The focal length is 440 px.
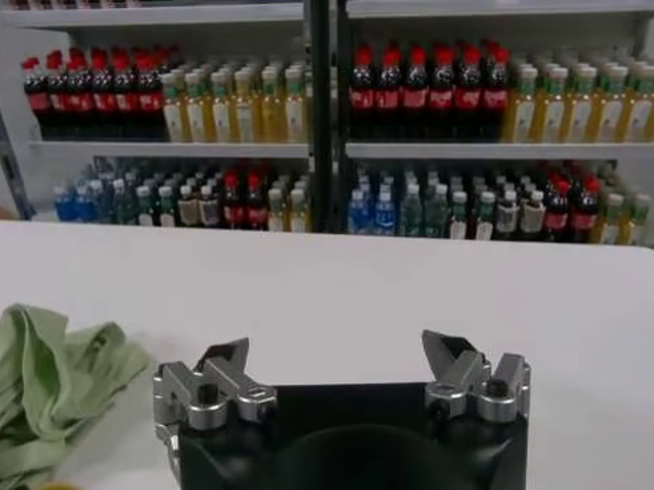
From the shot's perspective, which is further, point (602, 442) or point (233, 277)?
point (233, 277)

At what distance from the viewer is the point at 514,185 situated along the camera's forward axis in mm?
1351

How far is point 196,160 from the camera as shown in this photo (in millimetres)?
1569

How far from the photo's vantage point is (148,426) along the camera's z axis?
0.323 metres

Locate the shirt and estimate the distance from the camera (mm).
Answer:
[4, 385], 295 mm

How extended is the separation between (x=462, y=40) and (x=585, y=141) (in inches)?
18.83

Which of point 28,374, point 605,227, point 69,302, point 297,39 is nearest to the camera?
point 28,374

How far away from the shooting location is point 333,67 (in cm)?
108.8

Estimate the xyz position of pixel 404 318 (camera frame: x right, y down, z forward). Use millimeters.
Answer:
(75, 72, 430)

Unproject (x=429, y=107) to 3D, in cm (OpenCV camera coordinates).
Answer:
(27.8, -37.4, 120.2)

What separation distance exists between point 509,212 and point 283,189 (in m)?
0.673

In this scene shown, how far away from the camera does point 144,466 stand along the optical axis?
0.966ft

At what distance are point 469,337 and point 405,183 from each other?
38.96 inches

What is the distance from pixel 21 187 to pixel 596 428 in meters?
1.595

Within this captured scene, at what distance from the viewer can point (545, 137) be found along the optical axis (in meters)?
1.186

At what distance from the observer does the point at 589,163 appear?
1.375 meters

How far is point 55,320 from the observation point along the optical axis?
31.9 centimetres

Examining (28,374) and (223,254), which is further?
(223,254)
